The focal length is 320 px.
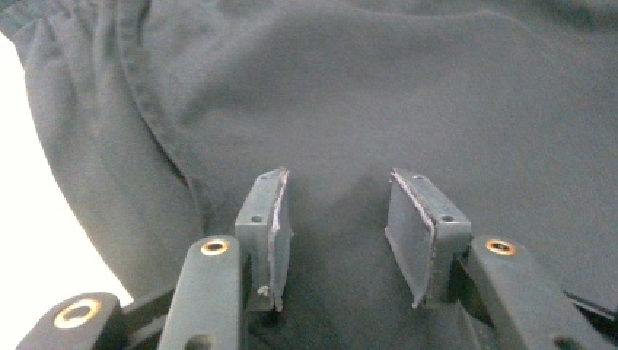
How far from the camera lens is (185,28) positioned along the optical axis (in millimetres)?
168

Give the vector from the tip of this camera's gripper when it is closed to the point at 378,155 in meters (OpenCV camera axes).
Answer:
(0.018, -0.015, 0.011)

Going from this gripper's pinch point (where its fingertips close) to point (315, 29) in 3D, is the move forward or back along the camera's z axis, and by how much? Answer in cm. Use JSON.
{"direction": "forward", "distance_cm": 4.2}

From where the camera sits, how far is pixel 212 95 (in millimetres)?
139

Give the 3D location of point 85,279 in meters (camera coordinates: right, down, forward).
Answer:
(-0.070, 0.032, 0.098)

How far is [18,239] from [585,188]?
216mm

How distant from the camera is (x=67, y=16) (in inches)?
6.76

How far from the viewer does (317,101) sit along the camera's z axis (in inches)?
5.65

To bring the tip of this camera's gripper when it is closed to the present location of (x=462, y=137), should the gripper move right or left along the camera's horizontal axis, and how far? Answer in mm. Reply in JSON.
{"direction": "right", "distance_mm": 53}

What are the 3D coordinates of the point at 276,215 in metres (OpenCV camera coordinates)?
(-0.008, 0.010, 0.079)

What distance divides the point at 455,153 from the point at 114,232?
0.412 feet

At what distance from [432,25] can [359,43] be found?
4.2cm

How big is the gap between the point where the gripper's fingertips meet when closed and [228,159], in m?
0.04

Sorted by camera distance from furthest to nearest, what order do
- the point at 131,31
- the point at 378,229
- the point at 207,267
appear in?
1. the point at 131,31
2. the point at 378,229
3. the point at 207,267

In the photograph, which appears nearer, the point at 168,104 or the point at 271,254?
the point at 271,254

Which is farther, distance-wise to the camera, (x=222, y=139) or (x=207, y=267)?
(x=222, y=139)

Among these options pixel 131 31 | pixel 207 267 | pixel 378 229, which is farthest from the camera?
pixel 131 31

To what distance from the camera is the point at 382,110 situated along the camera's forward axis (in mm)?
141

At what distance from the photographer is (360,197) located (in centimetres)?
11.0

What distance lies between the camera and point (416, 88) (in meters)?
0.15

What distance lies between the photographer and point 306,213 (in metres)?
0.11

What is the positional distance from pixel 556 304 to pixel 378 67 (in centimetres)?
12.5

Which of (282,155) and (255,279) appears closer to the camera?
(255,279)

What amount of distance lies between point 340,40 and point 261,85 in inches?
1.84

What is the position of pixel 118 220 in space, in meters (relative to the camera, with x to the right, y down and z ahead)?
(-0.063, 0.015, 0.104)

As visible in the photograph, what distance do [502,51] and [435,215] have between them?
0.13m

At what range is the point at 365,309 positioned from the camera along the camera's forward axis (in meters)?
0.10
